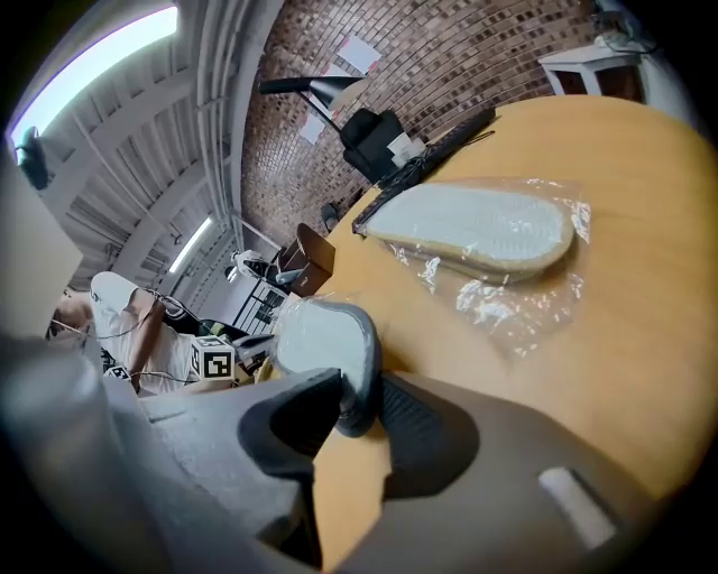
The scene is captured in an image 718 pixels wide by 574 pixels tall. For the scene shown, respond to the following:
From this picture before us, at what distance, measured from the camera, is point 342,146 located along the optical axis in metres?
1.42

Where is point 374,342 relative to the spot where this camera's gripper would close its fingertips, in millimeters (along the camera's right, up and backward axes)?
(15, 17, 0)

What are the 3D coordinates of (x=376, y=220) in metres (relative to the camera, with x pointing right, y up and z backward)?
(0.022, 0.100, -0.240)

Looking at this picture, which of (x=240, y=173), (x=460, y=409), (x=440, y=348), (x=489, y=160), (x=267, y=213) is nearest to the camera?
(x=460, y=409)

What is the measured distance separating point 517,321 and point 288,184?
2.88m

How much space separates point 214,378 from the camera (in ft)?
0.74

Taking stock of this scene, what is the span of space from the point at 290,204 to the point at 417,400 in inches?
126.05

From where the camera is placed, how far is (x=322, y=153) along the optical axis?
1566 millimetres

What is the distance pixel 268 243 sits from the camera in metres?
4.07

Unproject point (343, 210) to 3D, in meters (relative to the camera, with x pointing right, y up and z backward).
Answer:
(-0.252, 1.109, -2.281)

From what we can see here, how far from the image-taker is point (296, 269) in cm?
38.5

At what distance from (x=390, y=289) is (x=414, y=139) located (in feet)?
1.64

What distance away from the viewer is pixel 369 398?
0.09 metres

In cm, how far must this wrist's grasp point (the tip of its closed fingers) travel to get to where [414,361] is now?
4.6

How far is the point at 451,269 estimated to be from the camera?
131 mm

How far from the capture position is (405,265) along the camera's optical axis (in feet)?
0.62

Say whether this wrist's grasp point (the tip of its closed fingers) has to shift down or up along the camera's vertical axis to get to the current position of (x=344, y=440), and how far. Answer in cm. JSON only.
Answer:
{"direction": "down", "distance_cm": 7.3}

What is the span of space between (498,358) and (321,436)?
0.11 m

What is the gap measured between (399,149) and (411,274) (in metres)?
0.46

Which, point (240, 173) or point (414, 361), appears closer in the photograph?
point (414, 361)

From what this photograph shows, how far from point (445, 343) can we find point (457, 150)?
37.5 cm

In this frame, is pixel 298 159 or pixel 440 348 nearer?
pixel 440 348

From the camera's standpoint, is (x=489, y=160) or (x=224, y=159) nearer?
(x=489, y=160)

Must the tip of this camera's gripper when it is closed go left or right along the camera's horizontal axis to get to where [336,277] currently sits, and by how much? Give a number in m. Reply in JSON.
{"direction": "left", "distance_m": 0.045}

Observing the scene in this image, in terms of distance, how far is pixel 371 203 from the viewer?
0.38 m

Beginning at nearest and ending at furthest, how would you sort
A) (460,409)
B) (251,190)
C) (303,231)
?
(460,409), (303,231), (251,190)

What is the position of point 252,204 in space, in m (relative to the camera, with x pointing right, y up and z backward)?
(-2.291, 1.759, -3.001)
